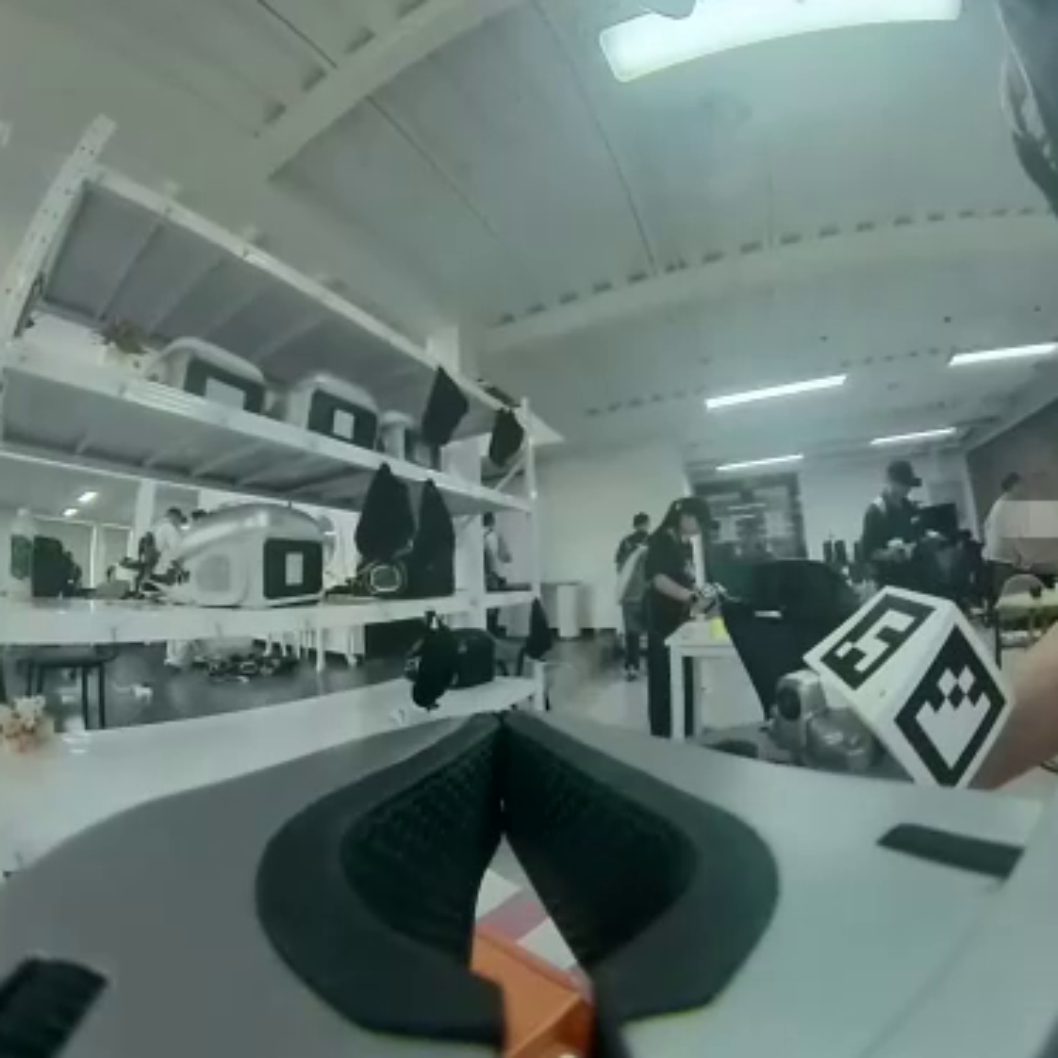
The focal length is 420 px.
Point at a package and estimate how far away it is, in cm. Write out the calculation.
Pixel: (326, 405)
Endpoints: (289, 391), (377, 422)
Size in pixels = sqrt((377 - 289)^2 + (422 - 391)^2) = 93 px
True size: about 27.2 cm
Distance from the camera = focal length * true size / size in pixels = 420 * 27.2 / 93 = 122.8 cm
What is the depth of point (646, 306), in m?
2.416
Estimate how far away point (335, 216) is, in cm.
175.2
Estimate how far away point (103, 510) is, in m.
5.048
